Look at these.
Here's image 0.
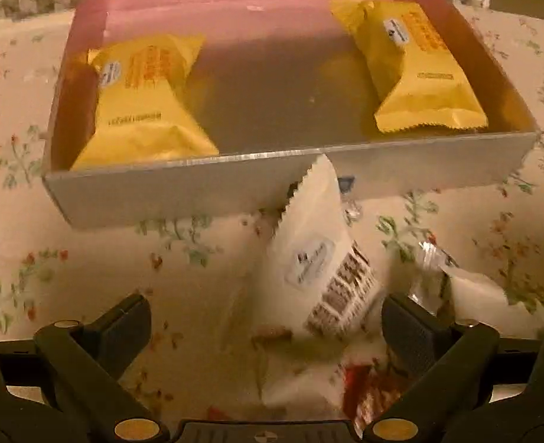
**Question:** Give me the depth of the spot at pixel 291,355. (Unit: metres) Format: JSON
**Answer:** {"answer_m": 0.190}

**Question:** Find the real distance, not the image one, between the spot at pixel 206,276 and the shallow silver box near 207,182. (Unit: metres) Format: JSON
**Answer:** {"answer_m": 0.045}

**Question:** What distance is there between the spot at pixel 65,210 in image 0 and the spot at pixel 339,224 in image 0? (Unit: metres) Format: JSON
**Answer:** {"answer_m": 0.126}

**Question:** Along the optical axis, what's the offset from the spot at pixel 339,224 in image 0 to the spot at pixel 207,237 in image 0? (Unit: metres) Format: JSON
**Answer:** {"answer_m": 0.054}

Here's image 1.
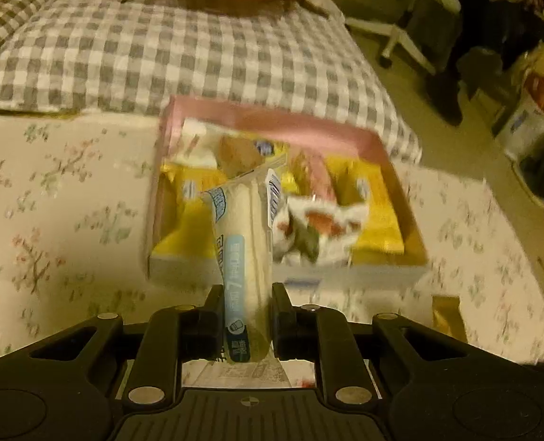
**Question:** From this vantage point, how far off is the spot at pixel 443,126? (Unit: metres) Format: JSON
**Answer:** {"answer_m": 1.391}

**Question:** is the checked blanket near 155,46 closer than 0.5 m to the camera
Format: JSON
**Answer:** {"answer": true}

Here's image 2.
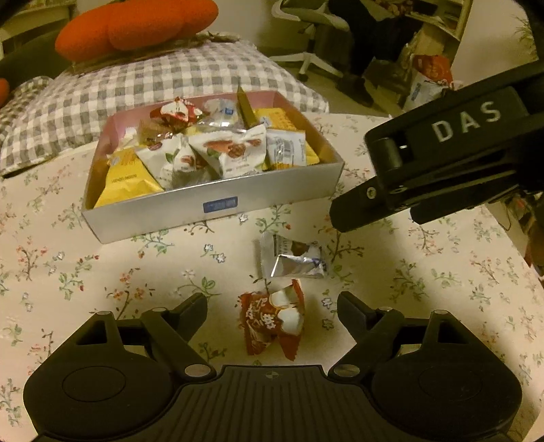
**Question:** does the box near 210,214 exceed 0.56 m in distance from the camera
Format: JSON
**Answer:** {"answer": false}

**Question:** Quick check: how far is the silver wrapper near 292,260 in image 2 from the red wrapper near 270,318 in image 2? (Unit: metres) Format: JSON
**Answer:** {"answer_m": 0.056}

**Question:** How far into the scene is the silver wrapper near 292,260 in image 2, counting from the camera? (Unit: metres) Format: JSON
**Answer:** {"answer_m": 0.196}

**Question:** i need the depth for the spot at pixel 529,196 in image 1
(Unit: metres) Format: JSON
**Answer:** {"answer_m": 1.330}

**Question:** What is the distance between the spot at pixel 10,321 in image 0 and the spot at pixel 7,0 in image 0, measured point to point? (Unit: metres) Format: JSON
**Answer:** {"answer_m": 0.258}

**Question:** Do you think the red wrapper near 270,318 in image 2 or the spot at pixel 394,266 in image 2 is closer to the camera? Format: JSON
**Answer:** {"answer": "red wrapper near 270,318 in image 2"}

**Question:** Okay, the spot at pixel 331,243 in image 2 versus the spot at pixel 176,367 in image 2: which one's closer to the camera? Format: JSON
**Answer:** {"answer": "spot at pixel 176,367 in image 2"}

